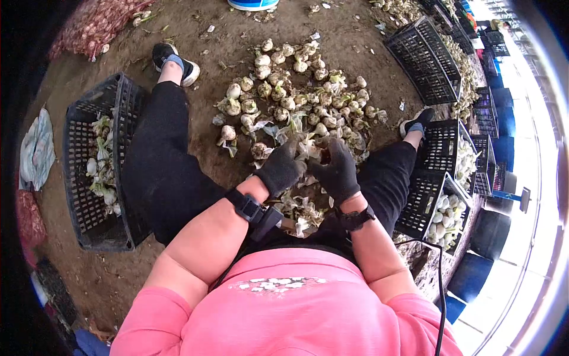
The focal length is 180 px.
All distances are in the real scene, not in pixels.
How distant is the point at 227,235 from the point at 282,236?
14.7 cm

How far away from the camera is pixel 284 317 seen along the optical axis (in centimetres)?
14.2

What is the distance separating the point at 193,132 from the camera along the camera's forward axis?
19.35 inches

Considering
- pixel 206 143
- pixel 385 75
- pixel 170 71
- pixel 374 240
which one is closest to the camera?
pixel 374 240

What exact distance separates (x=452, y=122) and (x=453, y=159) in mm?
203

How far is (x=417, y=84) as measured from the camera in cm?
66.7

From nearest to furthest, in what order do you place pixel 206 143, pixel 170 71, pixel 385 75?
pixel 170 71 → pixel 206 143 → pixel 385 75

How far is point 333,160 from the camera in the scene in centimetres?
33.2

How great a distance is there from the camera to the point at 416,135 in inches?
24.15

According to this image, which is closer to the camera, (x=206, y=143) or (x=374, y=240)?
(x=374, y=240)

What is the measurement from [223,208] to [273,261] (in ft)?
0.379

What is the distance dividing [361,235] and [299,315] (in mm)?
221

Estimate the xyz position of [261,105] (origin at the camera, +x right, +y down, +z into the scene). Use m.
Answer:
(-0.101, -0.250, 0.540)

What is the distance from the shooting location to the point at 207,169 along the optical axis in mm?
518

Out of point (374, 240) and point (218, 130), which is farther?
point (218, 130)

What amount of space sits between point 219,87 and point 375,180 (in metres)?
0.569

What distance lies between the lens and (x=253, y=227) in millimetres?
307

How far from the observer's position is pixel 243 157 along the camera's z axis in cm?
54.9

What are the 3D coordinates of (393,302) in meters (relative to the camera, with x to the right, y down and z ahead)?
(0.137, 0.162, 0.182)

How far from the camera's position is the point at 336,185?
0.338 meters

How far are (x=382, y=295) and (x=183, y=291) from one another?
294 millimetres

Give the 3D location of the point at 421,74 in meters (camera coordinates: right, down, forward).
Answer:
(0.628, -0.535, 0.602)

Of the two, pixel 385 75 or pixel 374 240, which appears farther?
pixel 385 75
